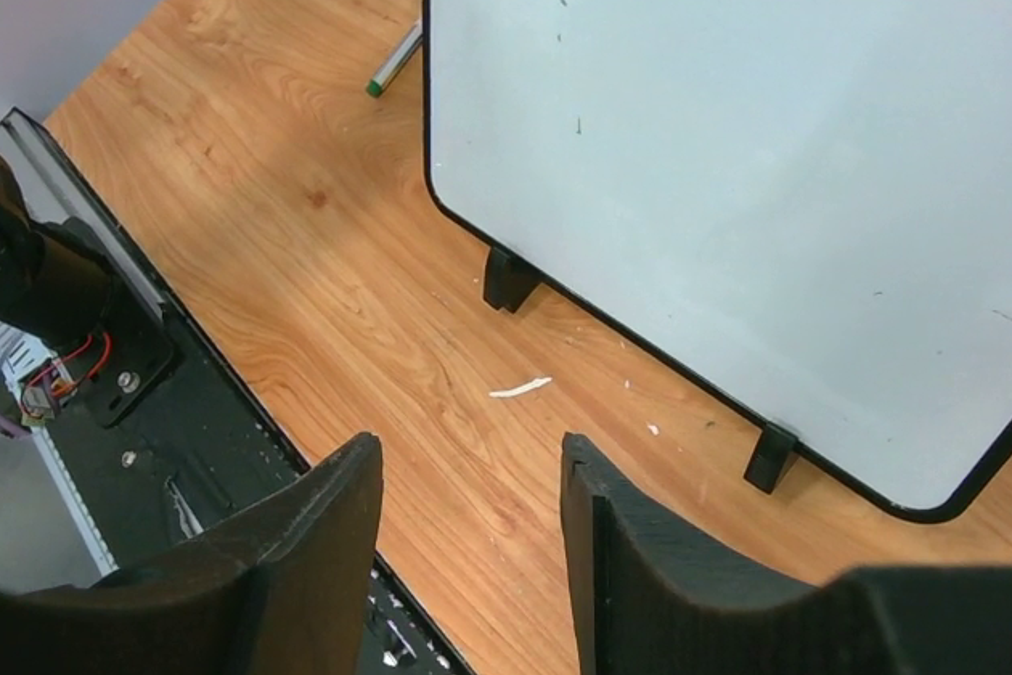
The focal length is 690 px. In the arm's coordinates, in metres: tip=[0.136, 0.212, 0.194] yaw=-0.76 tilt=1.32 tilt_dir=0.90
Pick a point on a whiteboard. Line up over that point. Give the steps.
Whiteboard: at (837, 172)
Where the gripper would land: (625, 568)
Offset right in the image ≈ 0.097 m
Offset up in the image ≈ 0.100 m
Image right, in the arm's axes = (cos(yaw), sin(yaw)) = (cos(-0.76), sin(-0.76)) = (0.725, -0.689)
Image up, in the arm's axes = (-sin(yaw), cos(yaw)) = (0.689, 0.725)
Move = offset right × image right + offset up × image up = 0.097 × (0.725, -0.689) + 0.100 × (0.689, 0.725) = (0.139, 0.006) m
New position = tip + move = (0.136, 0.212) + (0.139, 0.006) = (0.275, 0.218) m
Length of the move = √(0.139² + 0.006²) = 0.139 m
Lined up before the move (within 0.02 m)? 0.139 ≥ 0.02, so no
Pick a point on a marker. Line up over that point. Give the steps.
Marker: at (407, 47)
Where the gripper would land: (625, 568)
Offset right in the image ≈ -0.122 m
Offset up in the image ≈ 0.352 m
Image right, in the arm's axes = (cos(yaw), sin(yaw)) = (cos(-0.76), sin(-0.76)) = (0.725, -0.689)
Image up, in the arm's axes = (-sin(yaw), cos(yaw)) = (0.689, 0.725)
Move = offset right × image right + offset up × image up = -0.122 × (0.725, -0.689) + 0.352 × (0.689, 0.725) = (0.154, 0.339) m
New position = tip + move = (0.136, 0.212) + (0.154, 0.339) = (0.290, 0.551) m
Length of the move = √(0.154² + 0.339²) = 0.372 m
Lined up before the move (within 0.02 m)? 0.372 ≥ 0.02, so no
